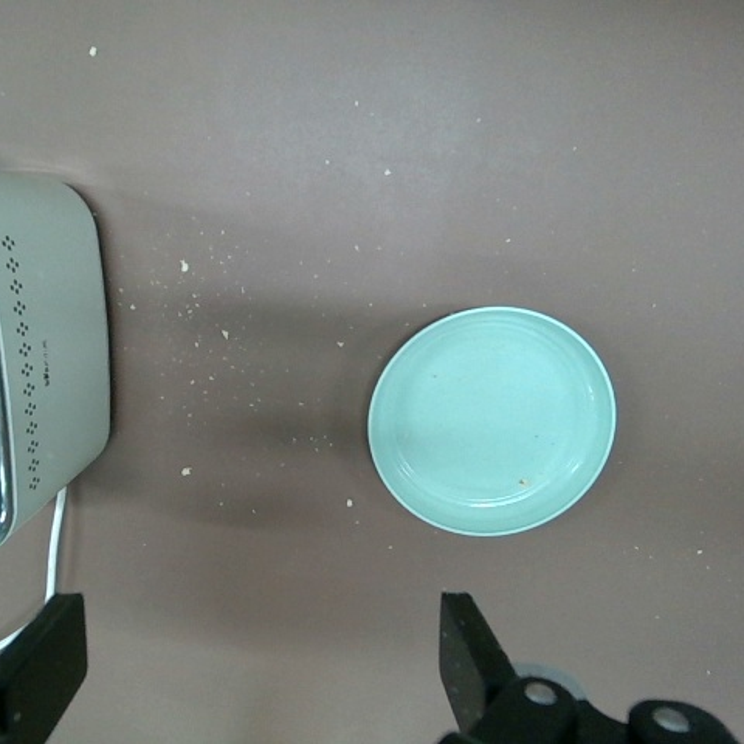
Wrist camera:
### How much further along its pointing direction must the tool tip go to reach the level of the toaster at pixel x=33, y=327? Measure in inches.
9.0in

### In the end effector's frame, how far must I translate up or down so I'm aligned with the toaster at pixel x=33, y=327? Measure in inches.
up by 3.0in

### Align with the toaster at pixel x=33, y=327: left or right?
left

